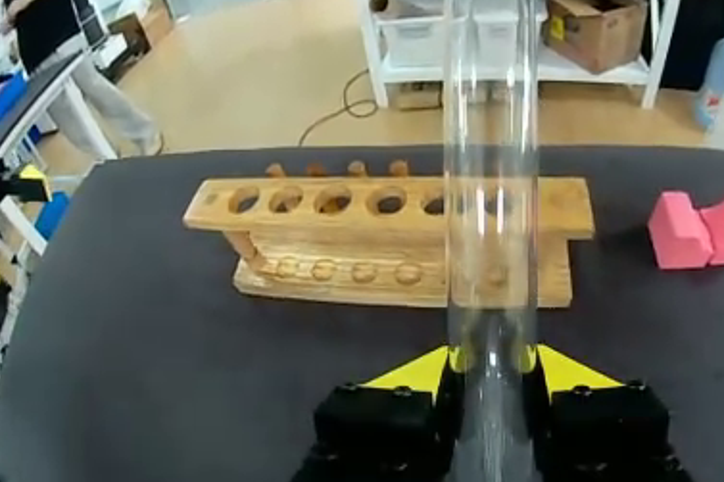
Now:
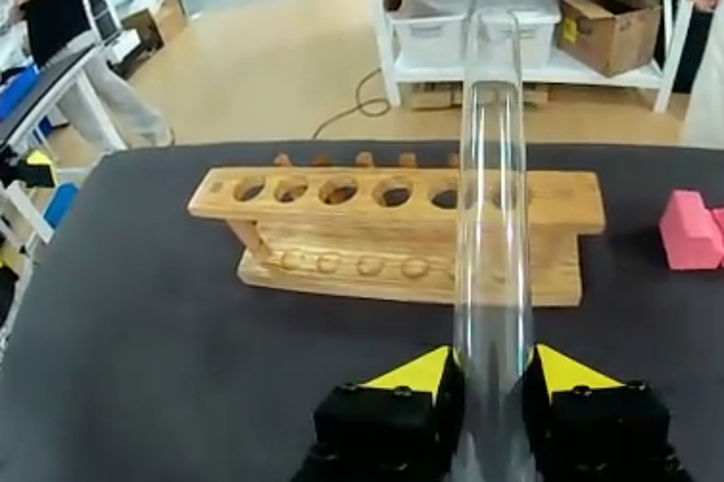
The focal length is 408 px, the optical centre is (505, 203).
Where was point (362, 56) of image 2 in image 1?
[348, 57]
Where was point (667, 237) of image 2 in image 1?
[655, 237]
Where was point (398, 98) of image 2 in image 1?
[386, 99]
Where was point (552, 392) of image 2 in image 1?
on the gripper
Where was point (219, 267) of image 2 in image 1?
[215, 277]
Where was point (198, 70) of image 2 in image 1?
[186, 73]
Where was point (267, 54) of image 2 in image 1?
[255, 57]
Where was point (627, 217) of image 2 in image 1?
[615, 219]
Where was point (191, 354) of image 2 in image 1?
[189, 363]
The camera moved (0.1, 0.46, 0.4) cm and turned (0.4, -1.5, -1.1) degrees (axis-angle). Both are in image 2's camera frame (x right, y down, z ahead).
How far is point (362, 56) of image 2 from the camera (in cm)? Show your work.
Match in image 1: (348, 57)
Lens distortion: too large to triangulate
Depth by eye: about 199.9 cm
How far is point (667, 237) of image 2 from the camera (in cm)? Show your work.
Match in image 1: (655, 237)
Lens distortion: too large to triangulate
Depth by eye: about 27.5 cm
